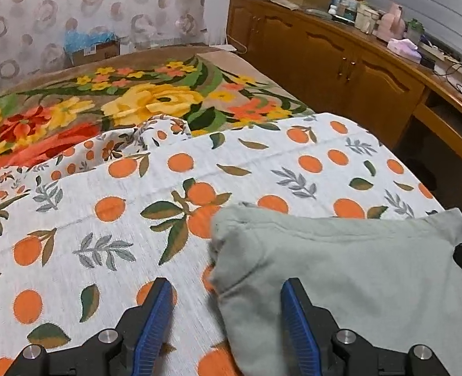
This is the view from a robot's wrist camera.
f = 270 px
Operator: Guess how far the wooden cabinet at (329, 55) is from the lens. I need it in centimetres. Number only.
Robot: 118.1
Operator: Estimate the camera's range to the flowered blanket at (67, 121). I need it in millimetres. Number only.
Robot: 676
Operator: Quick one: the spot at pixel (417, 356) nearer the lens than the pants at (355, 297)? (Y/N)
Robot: Y
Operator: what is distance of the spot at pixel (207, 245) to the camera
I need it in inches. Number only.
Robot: 6.1
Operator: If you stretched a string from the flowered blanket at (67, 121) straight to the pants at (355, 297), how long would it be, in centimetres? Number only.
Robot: 81.6
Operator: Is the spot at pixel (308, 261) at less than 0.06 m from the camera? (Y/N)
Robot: N
